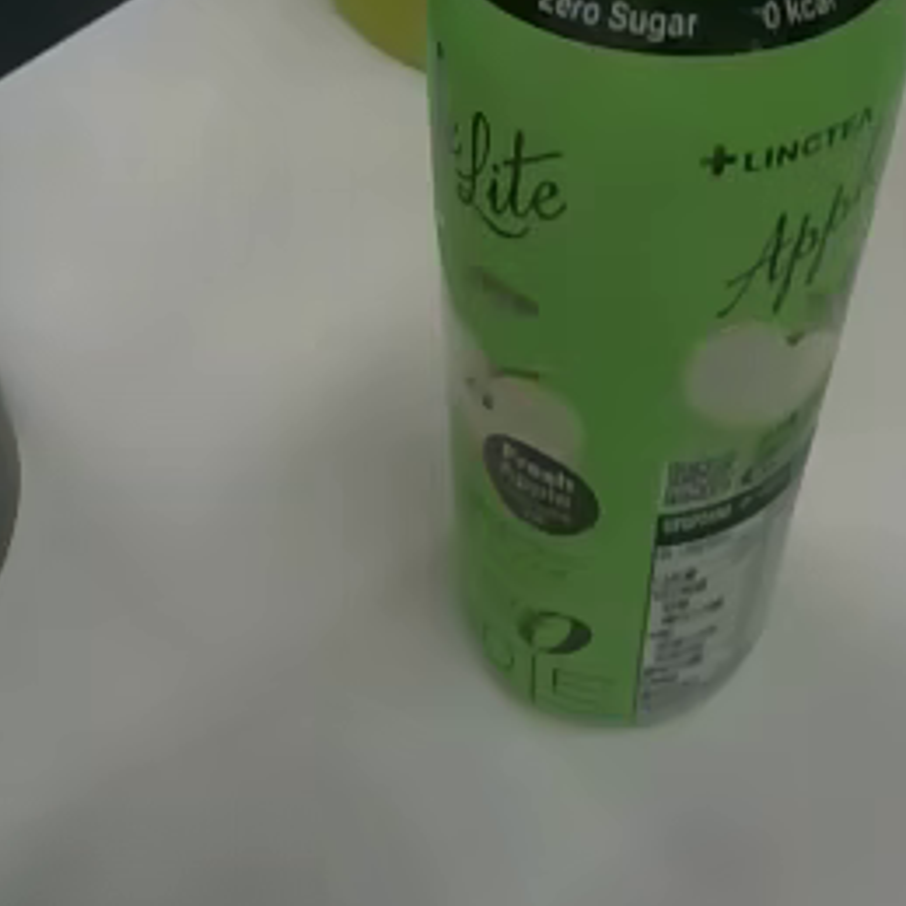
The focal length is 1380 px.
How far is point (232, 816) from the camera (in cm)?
26.4
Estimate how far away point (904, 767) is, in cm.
26.7
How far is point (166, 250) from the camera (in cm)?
36.7
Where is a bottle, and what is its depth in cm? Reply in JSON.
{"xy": [666, 64], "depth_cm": 15.3}
